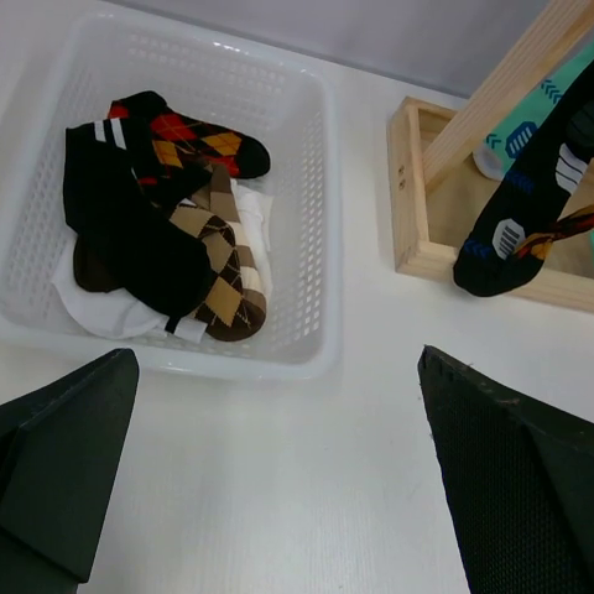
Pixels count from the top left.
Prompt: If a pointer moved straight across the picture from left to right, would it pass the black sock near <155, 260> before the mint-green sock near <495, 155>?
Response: yes

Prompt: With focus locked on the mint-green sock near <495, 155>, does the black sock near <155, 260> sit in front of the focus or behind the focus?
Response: in front of the focus

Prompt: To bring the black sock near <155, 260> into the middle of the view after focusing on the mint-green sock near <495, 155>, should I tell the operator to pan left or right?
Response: left

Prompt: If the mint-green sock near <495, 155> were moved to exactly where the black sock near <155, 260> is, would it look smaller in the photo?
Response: no

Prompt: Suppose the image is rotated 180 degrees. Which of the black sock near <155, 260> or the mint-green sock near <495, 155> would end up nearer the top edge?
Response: the black sock

